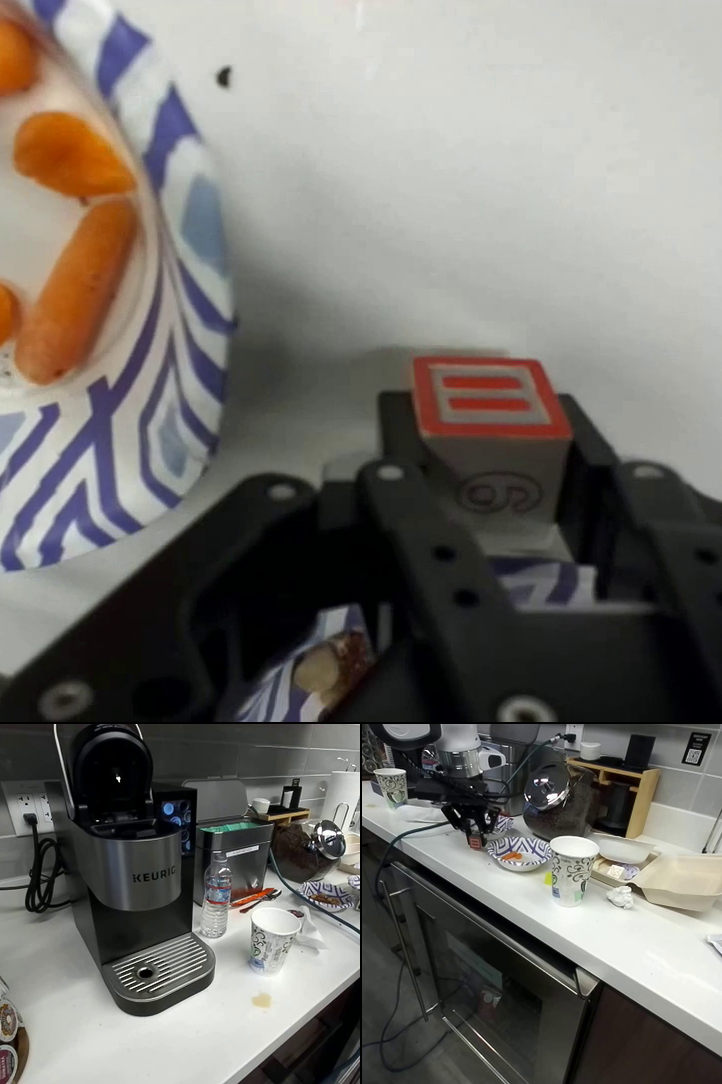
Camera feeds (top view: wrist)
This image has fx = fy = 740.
**Question:** Depth estimate for the block at pixel column 495, row 440, please. Answer in centimeters. Round it. Spell it out.
**Answer:** fourteen centimetres

**Question:** What would a ruler say the block at pixel column 495, row 440 is, lengthwise in centimeters? Round it. Spell it out.
**Answer:** four centimetres

**Question:** How much is the width of the block at pixel column 495, row 440 in centimeters? Round it. Spell it out.
**Answer:** three centimetres

